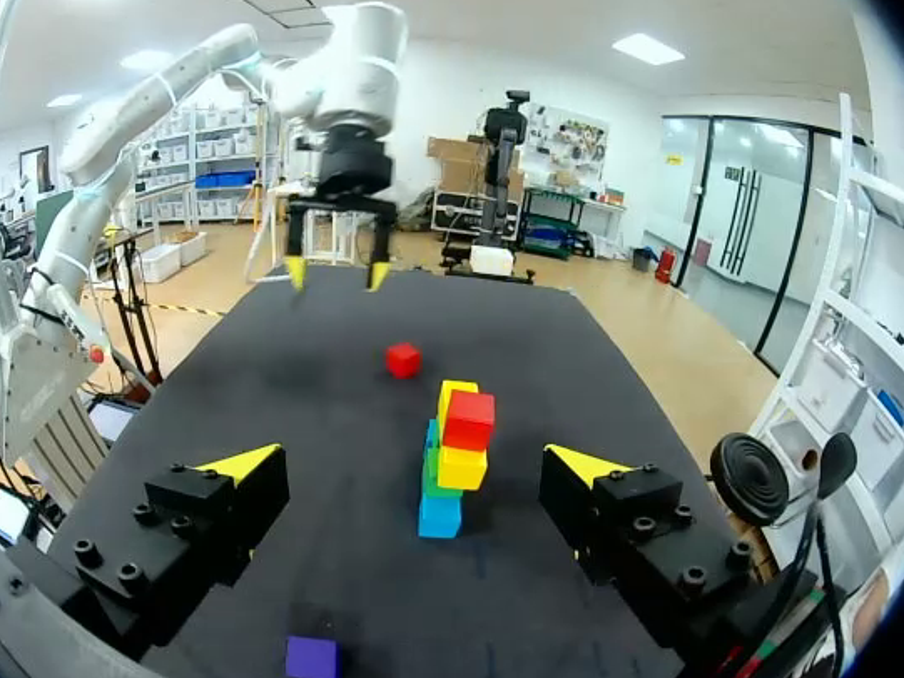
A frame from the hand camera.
Q: Please report the distance between the lens and the yellow cube at x=462, y=468.
a: 58 mm
b: 226 mm
c: 114 mm
d: 445 mm
A: b
Q: Does the red cube at x=470, y=414 have a width larger than 20 mm?
a: No
b: Yes
A: b
Q: So how far is the yellow cube at x=462, y=468 from the red cube at x=470, y=414?
a: 40 mm
b: 412 mm
c: 87 mm
d: 189 mm
A: a
